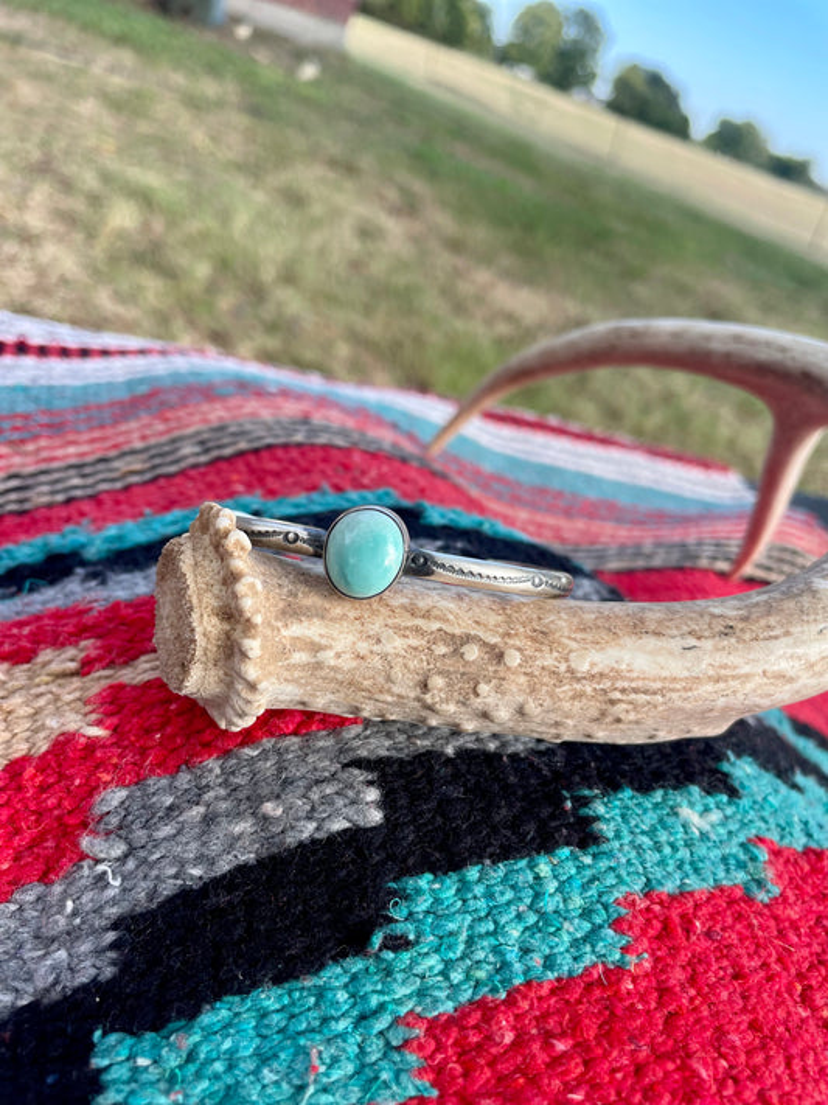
The longest measurement of the silver bracelet at <392, 557> is around 6cm.
The camera is separated from the turquoise stone at <364, 552> by 22cm.
